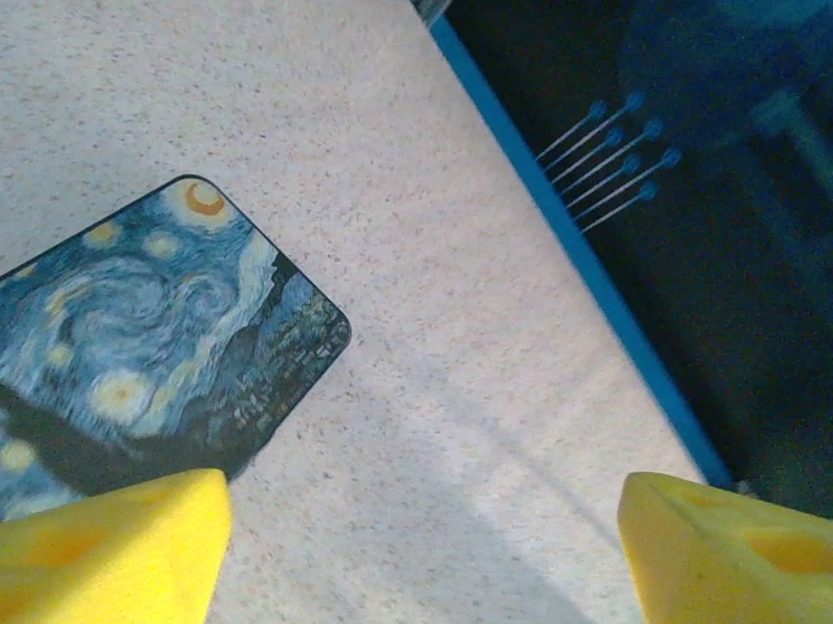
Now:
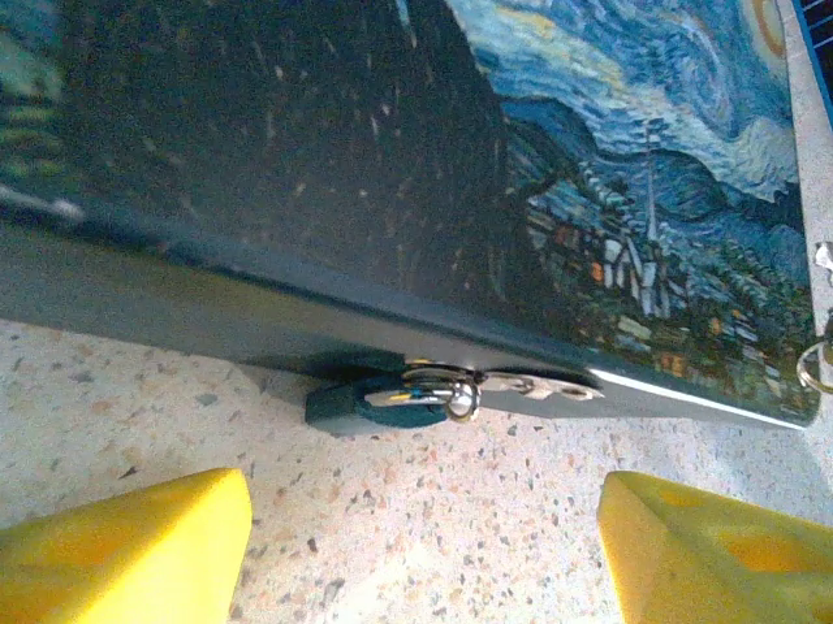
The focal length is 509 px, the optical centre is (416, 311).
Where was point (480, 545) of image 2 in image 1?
out of view
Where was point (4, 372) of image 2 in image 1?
out of view
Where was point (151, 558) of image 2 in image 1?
on the gripper
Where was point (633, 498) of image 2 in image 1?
on the gripper
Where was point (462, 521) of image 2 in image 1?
out of view
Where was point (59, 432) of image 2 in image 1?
out of view
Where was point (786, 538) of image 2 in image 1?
on the gripper
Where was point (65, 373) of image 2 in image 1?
out of view
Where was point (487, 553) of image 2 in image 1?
out of view
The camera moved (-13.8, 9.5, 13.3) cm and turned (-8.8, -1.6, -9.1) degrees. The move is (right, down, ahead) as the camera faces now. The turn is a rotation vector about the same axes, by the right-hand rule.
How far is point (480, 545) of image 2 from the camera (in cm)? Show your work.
In image 1: out of view, so can't triangulate
Estimated depth: about 14.6 cm
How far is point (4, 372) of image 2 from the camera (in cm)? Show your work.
In image 1: out of view, so can't triangulate
Estimated depth: about 9.1 cm
